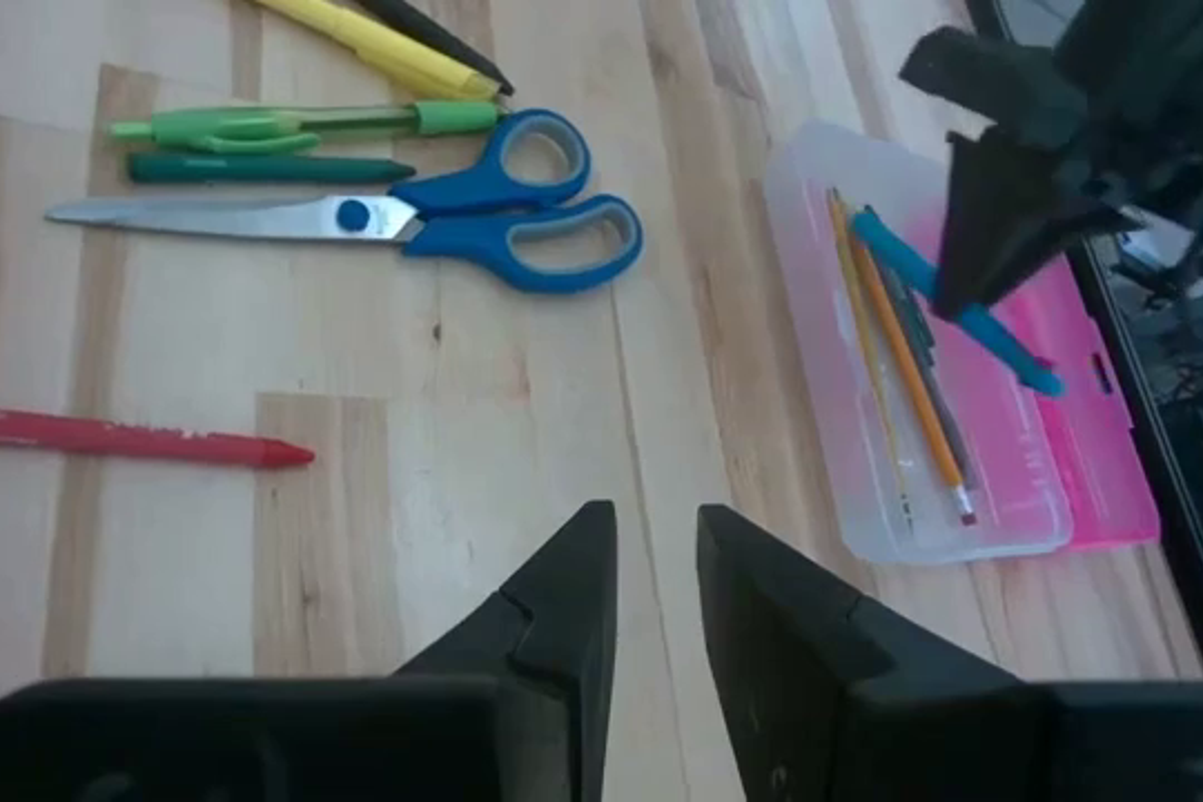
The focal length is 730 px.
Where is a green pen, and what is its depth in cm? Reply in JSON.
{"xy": [239, 130], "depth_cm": 21.9}
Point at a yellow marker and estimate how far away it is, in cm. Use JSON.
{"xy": [422, 70], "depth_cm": 26.7}
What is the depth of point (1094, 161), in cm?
26.9
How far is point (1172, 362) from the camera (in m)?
2.584
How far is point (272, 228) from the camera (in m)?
0.220
